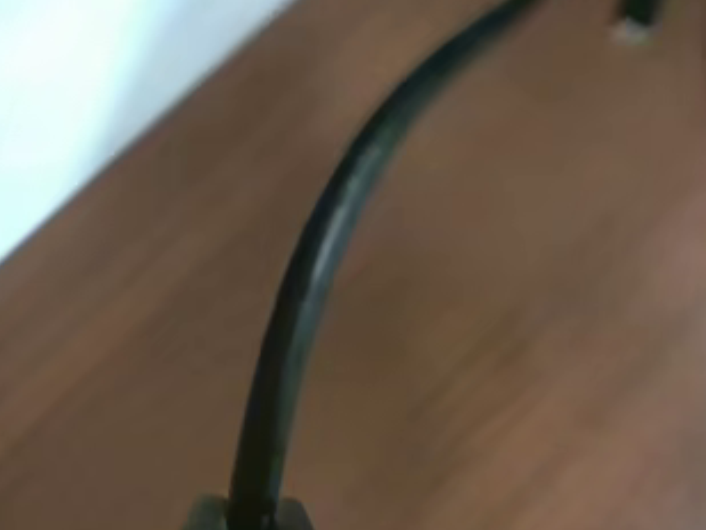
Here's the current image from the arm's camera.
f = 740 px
What's the z-distance of point [400, 368] from the camera? Give it in metres. Roughly is fine. Digits only. Answer: 0.58
Point [42, 190] — depth? Give it in metres. Roughly is fine. Digits only. Answer: 0.66
Report the point-to-point distance between point [467, 355] and point [42, 190]. Give it in metres. Roughly is fine. Digits only. Answer: 0.41
distance from point [55, 7] to point [119, 435]? Give it in metres. Roughly is fine. Digits only. Answer: 0.35
i need the depth for point [467, 355]
Give it in metres. Roughly is fine. Digits only. Answer: 0.58
